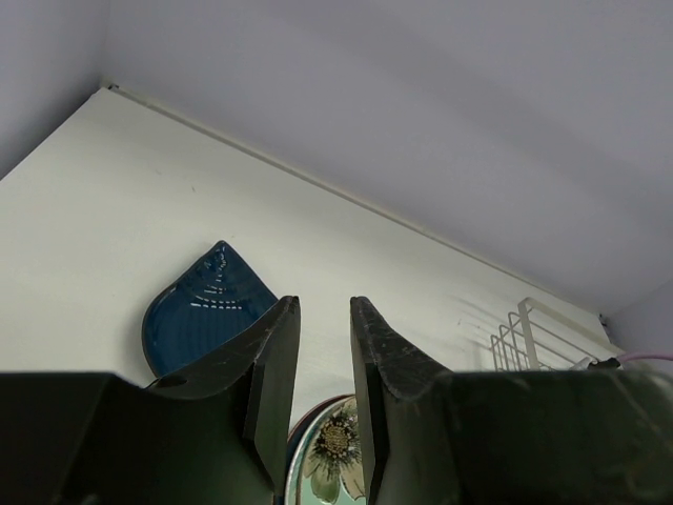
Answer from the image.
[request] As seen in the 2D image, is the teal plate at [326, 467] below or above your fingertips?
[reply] The teal plate at [326, 467] appears below the fingertips in the 2D image.
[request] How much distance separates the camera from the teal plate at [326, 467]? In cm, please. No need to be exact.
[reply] Looks like 36 cm.
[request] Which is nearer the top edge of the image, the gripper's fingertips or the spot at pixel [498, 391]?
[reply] The gripper's fingertips are closer to the top edge than the spot at pixel [498, 391].
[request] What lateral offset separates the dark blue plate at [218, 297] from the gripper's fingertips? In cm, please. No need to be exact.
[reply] Estimate: 13 cm to the left.
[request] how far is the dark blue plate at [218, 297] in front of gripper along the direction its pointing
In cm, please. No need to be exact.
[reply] Approx. 17 cm.
